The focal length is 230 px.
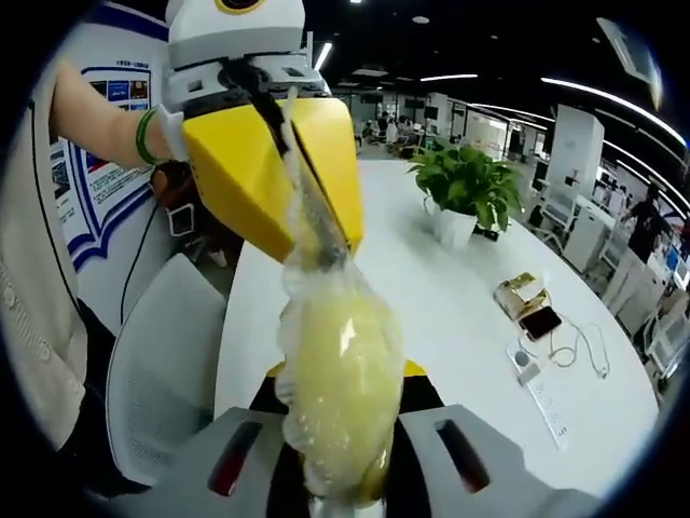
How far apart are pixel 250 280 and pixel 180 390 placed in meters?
0.337

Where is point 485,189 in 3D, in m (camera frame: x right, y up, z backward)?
(0.390, 0.184, -0.531)

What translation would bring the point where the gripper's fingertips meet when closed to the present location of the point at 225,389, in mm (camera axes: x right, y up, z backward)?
(-225, -183, -185)

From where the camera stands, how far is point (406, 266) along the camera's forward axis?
0.610m

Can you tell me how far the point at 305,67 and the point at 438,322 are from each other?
0.490 meters

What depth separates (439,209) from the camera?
653 mm

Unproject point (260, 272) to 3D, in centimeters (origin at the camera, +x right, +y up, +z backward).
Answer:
(-22.9, -4.6, -57.9)

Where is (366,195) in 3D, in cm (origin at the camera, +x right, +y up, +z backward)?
(9.5, 28.1, -104.7)

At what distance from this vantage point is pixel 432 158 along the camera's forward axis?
601 millimetres

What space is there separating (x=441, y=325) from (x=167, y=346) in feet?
1.782

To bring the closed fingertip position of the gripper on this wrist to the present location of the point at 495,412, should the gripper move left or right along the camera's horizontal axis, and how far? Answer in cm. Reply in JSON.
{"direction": "right", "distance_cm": 25.3}

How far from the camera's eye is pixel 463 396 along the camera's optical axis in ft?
1.000

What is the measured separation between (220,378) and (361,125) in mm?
6328

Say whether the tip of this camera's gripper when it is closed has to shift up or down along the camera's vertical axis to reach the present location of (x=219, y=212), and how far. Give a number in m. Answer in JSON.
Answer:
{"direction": "up", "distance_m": 0.067}

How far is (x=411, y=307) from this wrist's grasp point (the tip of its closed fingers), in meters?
0.392

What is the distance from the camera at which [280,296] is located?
20.21 inches

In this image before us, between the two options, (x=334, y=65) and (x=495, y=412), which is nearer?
(x=495, y=412)

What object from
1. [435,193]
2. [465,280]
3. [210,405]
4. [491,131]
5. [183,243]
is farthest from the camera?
[491,131]

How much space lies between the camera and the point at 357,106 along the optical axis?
16.730ft

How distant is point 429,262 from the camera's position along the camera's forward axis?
24.62 inches

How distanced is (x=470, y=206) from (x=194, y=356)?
2.516 ft

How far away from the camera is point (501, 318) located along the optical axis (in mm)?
442

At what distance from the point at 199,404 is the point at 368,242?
0.624 metres

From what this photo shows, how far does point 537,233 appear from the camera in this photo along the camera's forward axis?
96.08 inches

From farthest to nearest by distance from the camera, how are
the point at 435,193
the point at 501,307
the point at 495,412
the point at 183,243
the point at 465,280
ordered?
the point at 183,243 → the point at 435,193 → the point at 465,280 → the point at 501,307 → the point at 495,412

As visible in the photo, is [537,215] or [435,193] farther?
[537,215]

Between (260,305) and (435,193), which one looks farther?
(435,193)
